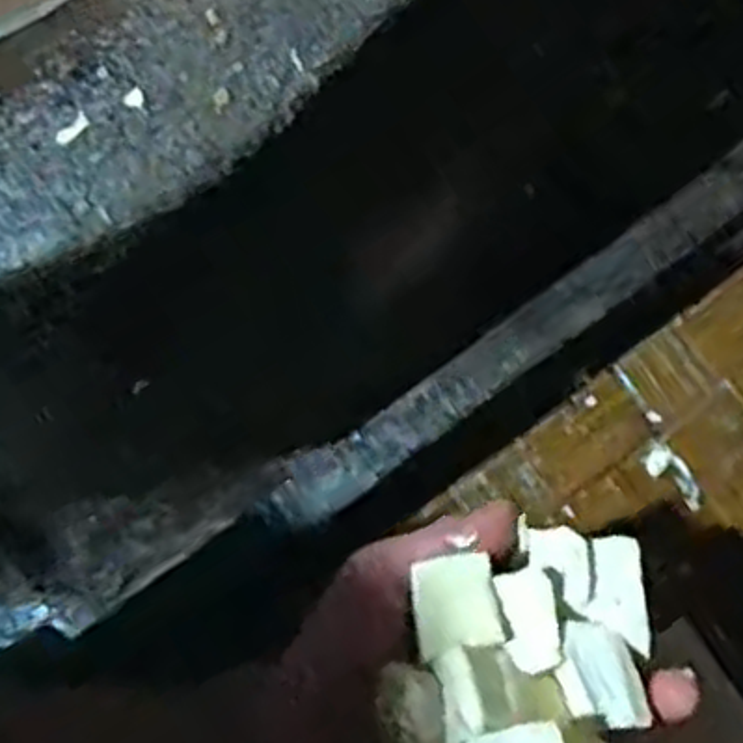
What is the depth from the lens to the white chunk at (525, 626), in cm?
40.6
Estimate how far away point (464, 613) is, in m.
0.399
